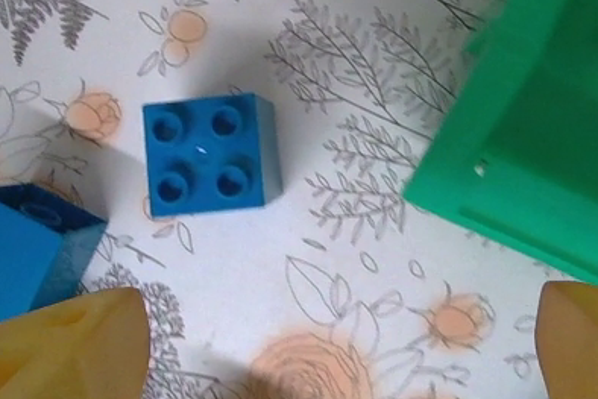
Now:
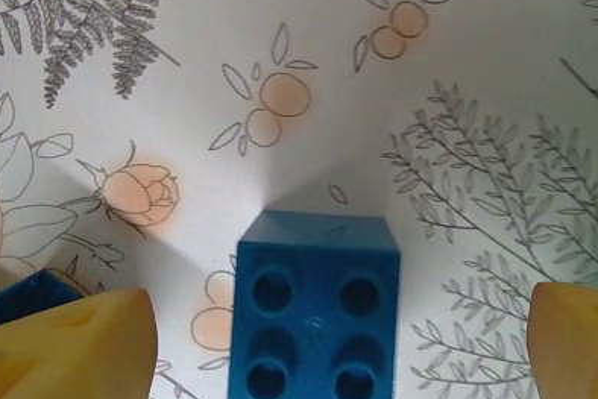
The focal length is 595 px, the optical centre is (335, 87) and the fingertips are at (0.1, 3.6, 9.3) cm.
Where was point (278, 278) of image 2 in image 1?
[169, 121]
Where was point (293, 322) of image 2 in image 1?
[184, 148]
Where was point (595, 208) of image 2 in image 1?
[429, 69]
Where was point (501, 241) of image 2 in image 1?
[362, 105]
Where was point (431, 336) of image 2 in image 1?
[321, 184]
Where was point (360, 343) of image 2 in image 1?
[234, 158]
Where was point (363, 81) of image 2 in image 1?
[242, 6]
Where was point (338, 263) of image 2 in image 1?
[209, 105]
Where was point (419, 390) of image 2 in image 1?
[318, 226]
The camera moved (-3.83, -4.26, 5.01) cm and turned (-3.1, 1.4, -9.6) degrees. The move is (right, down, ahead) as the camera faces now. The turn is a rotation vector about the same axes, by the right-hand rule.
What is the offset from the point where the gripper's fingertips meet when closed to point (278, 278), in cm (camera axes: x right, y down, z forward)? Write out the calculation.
In image 1: (169, 121)
Lens distortion: small
Without the rotation = (169, 121) rotated by (3.1, -1.4, 9.6) degrees = (153, 59)
Shift in y = 59 - 278 = -219 px
Pixels from centre = 59 - 87 = -28 px
Depth = (focal length * move down - pixels from centre * move ahead) / shift = (595 * (-4.26) - (-28) * 5.01) / (-219) = (-2534.7 - (-140.28)) / (-219) = -2394.42 / (-219) = 10.9 cm
Right of the camera = (x - centre x) * depth / focal length = (278 - 335) * 10.9 / 595 = -1.0 cm
Down from the camera = (y - centre y) * depth / focal length = (278 - 87) * 10.9 / 595 = 3.5 cm
Offset = (right, down, depth) - fingertips = (-1.0, 3.5, 10.9) - (0.1, 3.6, 9.3) = (-1.1, -0.1, 1.6) cm
Between the fingers? maybe
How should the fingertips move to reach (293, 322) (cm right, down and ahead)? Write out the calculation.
In image 1: (184, 148)
Lens distortion: small
Without the rotation = (184, 148) rotated by (3.1, -1.4, 9.6) degrees = (164, 89)
Shift in y = 89 - 322 = -233 px
Pixels from centre = 89 - 87 = 2 px
Depth = (focal length * move down - pixels from centre * move ahead) / shift = (595 * (-4.26) - 2 * 5.01) / (-233) = (-2534.7 - 10.02) / (-233) = -2544.72 / (-233) = 10.9 cm
Right of the camera = (x - centre x) * depth / focal length = (293 - 335) * 10.9 / 595 = -0.8 cm
Down from the camera = (y - centre y) * depth / focal length = (322 - 87) * 10.9 / 595 = 4.3 cm
Offset = (right, down, depth) - fingertips = (-0.8, 4.3, 10.9) - (0.1, 3.6, 9.3) = (-0.9, 0.7, 1.6) cm
Between the fingers? maybe
